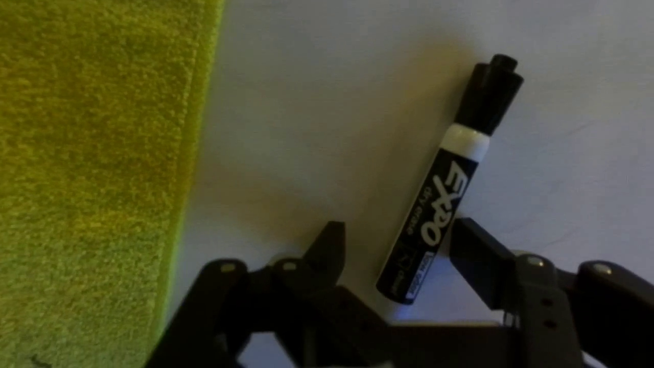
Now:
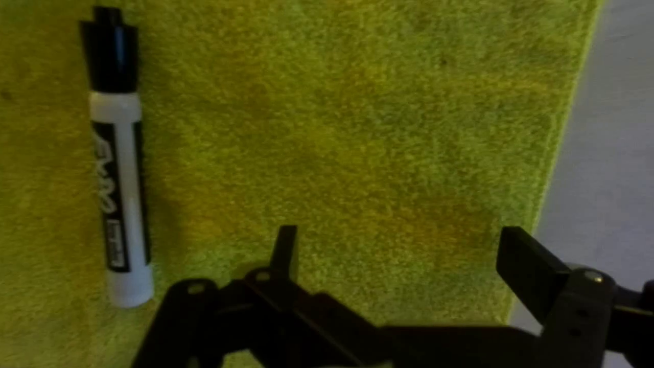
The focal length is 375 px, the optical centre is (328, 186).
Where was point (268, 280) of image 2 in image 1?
on the gripper
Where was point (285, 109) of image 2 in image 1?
out of view
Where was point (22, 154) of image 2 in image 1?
out of view
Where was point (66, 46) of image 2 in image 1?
out of view
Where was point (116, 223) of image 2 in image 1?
out of view
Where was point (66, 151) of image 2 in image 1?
out of view
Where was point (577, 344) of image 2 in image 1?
on the gripper
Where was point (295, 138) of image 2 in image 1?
out of view
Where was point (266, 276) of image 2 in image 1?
on the gripper
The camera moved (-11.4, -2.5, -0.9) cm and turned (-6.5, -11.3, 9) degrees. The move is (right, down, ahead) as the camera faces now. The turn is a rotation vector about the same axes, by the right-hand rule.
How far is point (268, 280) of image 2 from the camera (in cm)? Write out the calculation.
In image 1: it moves with the camera, so can't triangulate
Estimated depth ≈ 11.3 cm
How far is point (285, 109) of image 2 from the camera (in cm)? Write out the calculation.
In image 1: out of view, so can't triangulate
Estimated depth ≈ 15.1 cm
